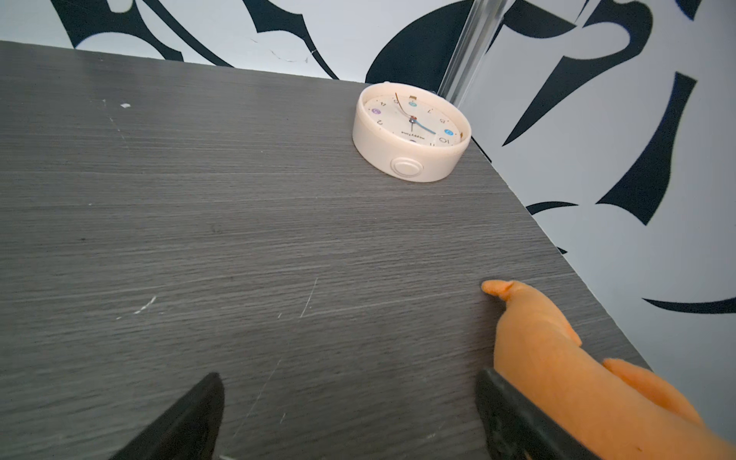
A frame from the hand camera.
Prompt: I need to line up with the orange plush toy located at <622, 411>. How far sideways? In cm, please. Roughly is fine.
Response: 10 cm right.

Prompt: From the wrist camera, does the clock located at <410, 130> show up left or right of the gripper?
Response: Right.

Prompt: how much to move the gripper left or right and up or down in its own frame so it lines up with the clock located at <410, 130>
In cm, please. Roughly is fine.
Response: 5 cm right and 6 cm up.

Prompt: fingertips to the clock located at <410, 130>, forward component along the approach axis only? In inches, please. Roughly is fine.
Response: 8 in.

